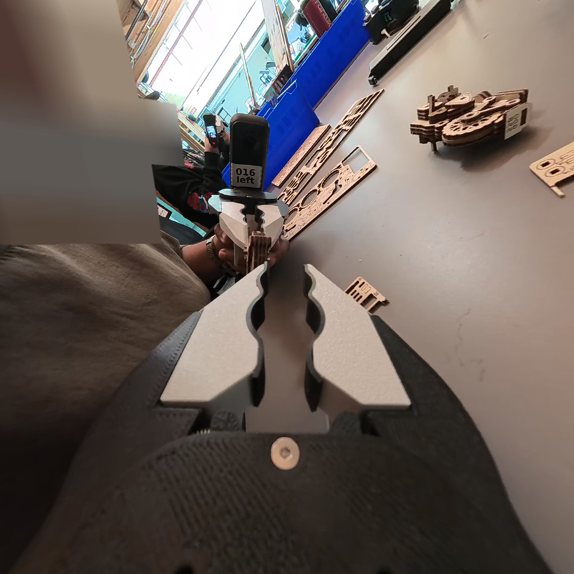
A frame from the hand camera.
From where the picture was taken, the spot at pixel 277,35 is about 41.1 inches away.
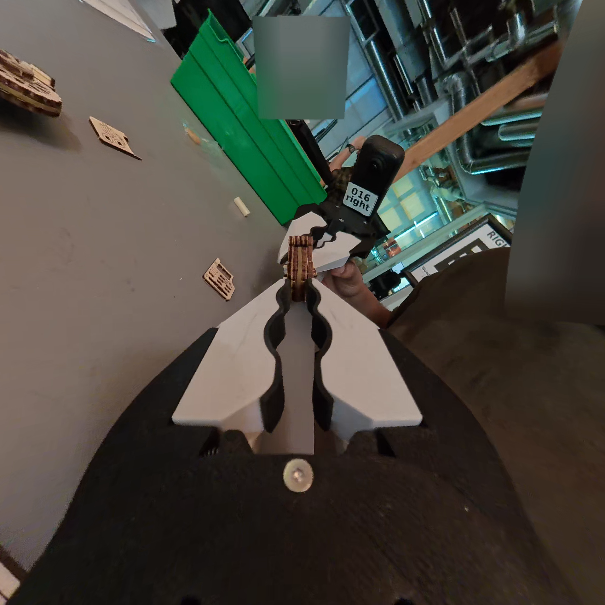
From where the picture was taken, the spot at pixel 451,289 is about 13.9 inches away.
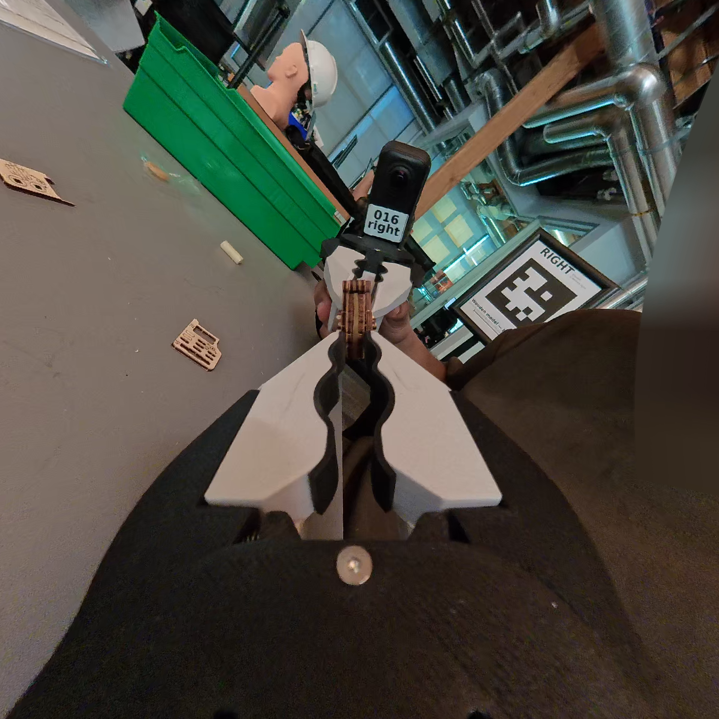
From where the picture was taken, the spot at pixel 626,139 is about 80.7 inches away.
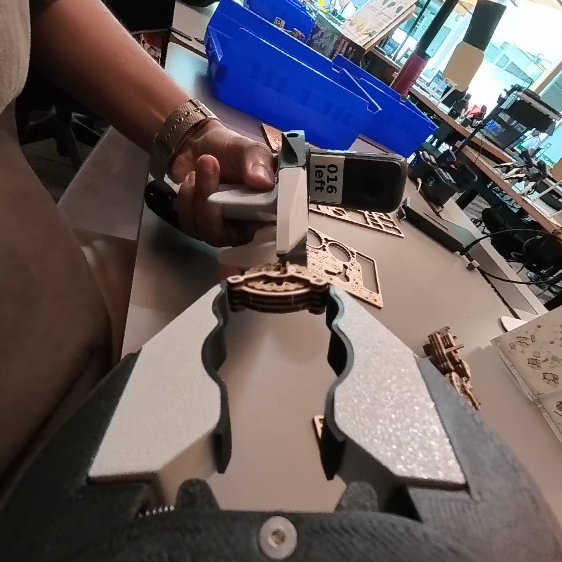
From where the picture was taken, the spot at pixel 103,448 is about 2.5 inches away.
